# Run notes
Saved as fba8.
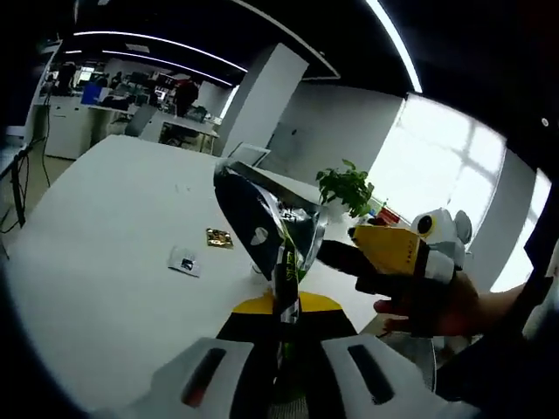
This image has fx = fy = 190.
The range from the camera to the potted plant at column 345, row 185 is 1.00 m.
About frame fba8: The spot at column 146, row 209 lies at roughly 0.37 m from the camera.
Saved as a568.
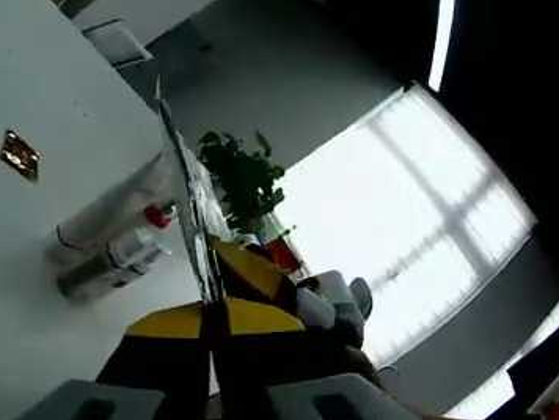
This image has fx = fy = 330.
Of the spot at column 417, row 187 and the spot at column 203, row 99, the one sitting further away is the spot at column 203, row 99.
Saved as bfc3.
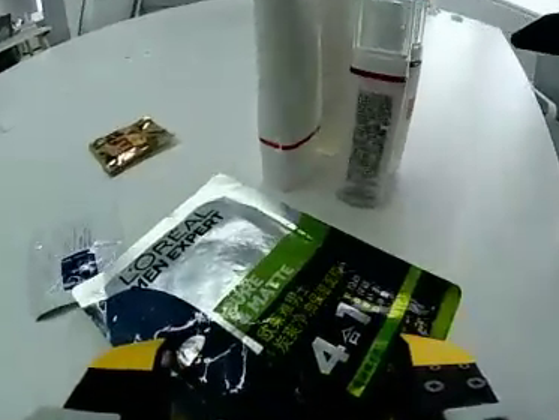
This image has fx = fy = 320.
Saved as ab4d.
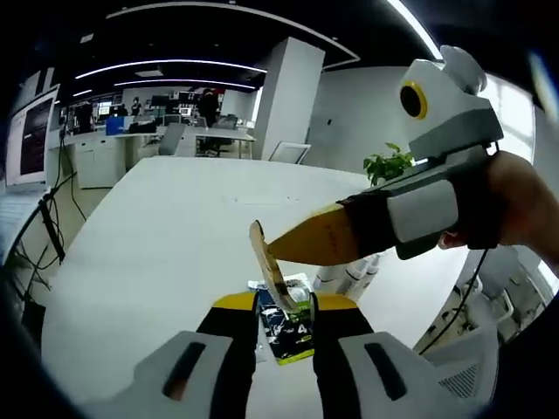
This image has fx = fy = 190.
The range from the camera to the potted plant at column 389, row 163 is 0.87 m.
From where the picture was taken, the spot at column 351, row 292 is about 0.27 m away.
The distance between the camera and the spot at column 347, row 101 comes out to 2.85 m.
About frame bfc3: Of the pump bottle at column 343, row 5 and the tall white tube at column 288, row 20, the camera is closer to the tall white tube.
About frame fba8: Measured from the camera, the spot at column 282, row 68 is 2.40 m away.
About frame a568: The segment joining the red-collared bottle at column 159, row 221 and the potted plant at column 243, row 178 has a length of 0.75 m.
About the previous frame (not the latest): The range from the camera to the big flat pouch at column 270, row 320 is 0.13 m.
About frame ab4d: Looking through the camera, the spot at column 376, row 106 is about 2.36 m away.
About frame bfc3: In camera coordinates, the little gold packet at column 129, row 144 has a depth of 0.24 m.
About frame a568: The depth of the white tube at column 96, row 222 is 0.31 m.
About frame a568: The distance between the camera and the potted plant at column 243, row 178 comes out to 1.09 m.
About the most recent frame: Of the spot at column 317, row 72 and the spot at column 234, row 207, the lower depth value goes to the spot at column 234, row 207.
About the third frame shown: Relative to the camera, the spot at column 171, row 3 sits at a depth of 2.73 m.
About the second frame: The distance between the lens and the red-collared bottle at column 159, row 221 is 0.36 m.
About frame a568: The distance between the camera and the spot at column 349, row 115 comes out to 2.85 m.
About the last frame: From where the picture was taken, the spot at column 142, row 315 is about 0.18 m away.
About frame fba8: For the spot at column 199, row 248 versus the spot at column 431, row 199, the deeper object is the spot at column 431, row 199.
